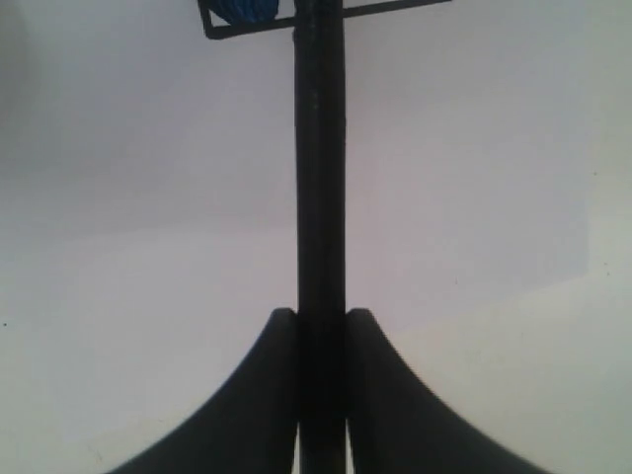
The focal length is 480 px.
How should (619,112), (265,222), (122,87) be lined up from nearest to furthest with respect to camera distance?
(122,87), (265,222), (619,112)

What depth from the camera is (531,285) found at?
20.0 centimetres

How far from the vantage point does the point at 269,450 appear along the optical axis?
0.064 metres

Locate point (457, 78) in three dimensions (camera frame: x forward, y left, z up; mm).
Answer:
(168, -49, 47)

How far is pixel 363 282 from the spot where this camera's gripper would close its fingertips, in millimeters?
64

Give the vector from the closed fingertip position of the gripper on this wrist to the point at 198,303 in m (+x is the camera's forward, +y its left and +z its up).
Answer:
(0.048, 0.041, 0.001)

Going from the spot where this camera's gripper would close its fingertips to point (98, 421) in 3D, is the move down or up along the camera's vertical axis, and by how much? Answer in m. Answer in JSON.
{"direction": "down", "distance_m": 0.039}

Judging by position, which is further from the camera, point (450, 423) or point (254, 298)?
point (254, 298)

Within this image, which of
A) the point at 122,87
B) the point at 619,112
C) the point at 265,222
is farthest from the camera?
the point at 619,112

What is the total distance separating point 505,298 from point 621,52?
0.101 metres

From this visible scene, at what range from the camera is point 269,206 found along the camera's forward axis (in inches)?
6.48

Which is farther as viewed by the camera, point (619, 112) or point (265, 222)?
point (619, 112)

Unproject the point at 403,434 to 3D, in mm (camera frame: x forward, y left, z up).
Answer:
(68, -12, -31)

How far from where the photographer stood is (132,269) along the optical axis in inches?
6.28

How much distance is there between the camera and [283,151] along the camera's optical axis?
0.161 meters

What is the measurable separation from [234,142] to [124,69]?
0.038 metres

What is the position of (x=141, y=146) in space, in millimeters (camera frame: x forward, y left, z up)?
(151, 53, 21)

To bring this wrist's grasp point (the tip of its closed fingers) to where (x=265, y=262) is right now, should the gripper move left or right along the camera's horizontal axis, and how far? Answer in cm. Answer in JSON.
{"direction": "left", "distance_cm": 1.9}

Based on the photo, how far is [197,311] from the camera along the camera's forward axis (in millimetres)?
168

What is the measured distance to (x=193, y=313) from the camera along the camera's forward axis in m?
0.168

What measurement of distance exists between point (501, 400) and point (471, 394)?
1.6 cm

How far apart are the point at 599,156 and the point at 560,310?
0.215 feet

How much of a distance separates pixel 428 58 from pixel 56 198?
0.416 ft

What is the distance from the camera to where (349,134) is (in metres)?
0.164

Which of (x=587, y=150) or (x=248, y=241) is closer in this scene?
(x=248, y=241)

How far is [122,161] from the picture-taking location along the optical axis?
0.151m

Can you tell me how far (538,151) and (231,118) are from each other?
0.374 ft
